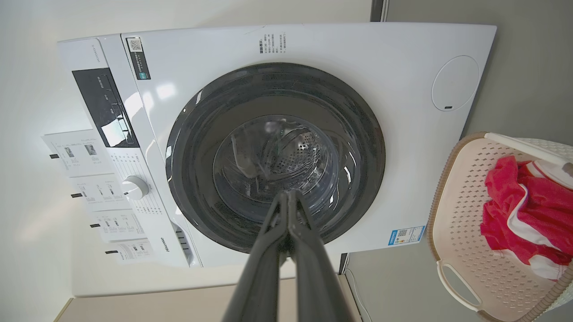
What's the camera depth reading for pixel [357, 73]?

40.7 cm

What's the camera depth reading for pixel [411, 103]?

44.2 cm

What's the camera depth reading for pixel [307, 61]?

39.3 cm

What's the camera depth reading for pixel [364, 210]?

55.9 cm

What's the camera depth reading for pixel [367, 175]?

51.8 cm

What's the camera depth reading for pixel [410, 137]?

48.0 cm

